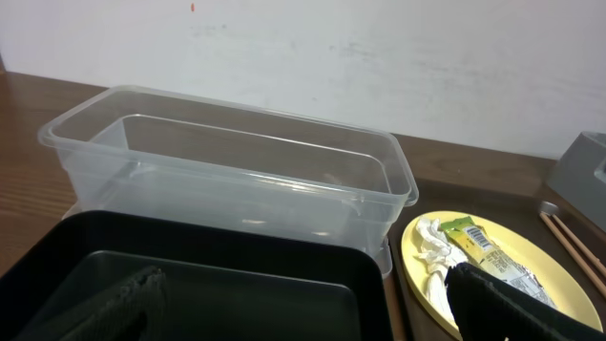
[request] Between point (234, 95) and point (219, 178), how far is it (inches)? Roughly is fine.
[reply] about 15 in
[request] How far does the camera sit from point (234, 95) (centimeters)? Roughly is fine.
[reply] about 58 cm
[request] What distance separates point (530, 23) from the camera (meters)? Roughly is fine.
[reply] about 0.51 m
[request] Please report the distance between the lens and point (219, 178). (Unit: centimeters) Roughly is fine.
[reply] about 25 cm
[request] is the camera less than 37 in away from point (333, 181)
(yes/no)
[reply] yes
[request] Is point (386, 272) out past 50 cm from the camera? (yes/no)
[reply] no
